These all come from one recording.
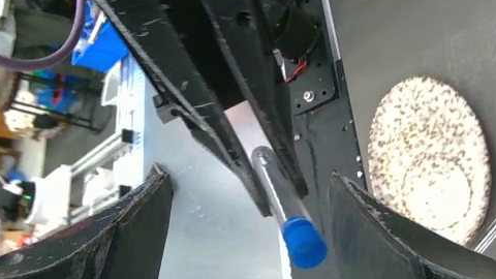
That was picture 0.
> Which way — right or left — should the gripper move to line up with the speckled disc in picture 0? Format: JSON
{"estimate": "right"}
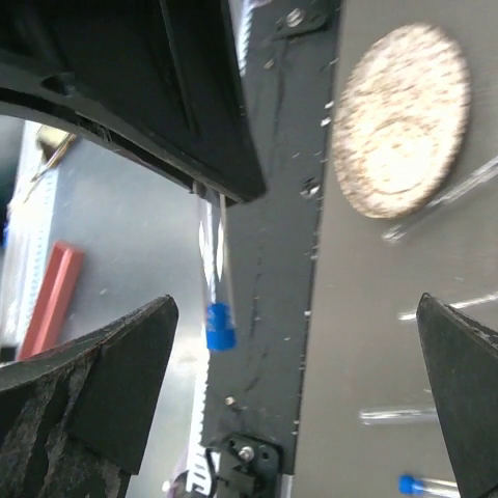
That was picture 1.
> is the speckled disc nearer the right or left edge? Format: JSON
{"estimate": "right"}
